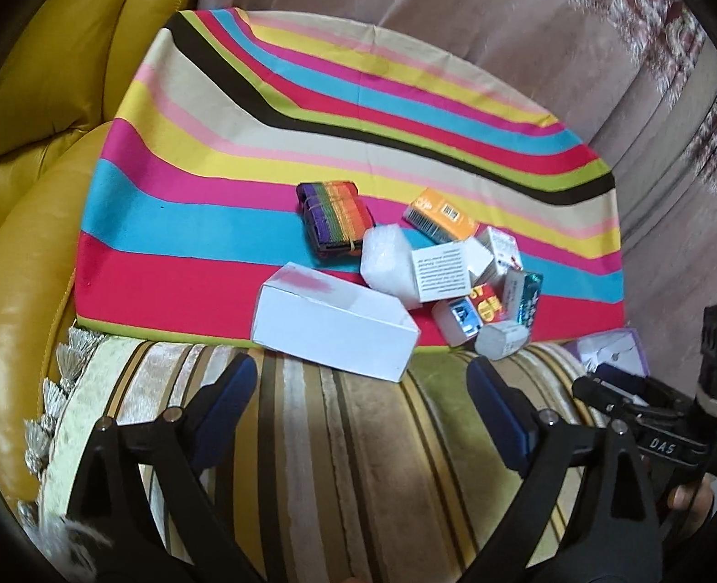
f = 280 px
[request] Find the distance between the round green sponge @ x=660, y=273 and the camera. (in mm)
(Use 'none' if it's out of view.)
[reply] none
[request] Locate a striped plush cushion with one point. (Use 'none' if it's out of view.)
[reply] x=341, y=450
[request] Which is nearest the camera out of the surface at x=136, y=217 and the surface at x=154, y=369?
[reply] The surface at x=154, y=369.
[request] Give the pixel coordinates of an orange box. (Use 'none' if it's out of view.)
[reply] x=440, y=215
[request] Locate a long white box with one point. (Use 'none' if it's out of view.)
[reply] x=336, y=327
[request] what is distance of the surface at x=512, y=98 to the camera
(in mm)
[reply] 520 millimetres.
